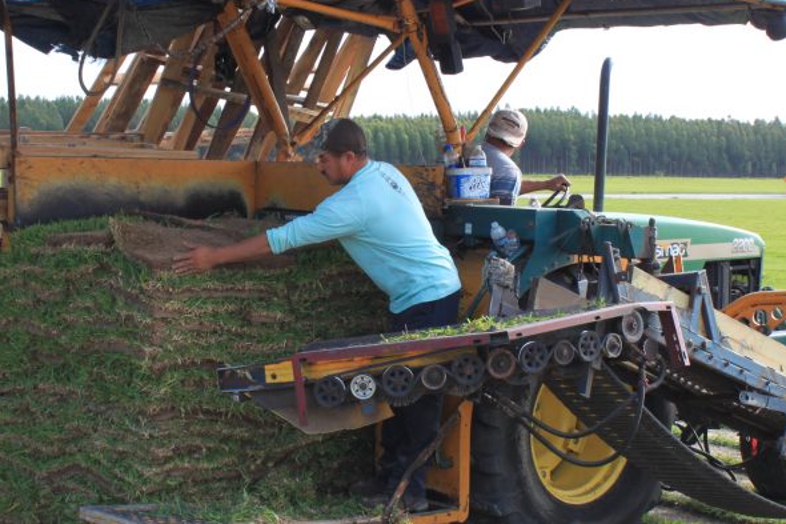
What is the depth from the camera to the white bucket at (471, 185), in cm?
675.8
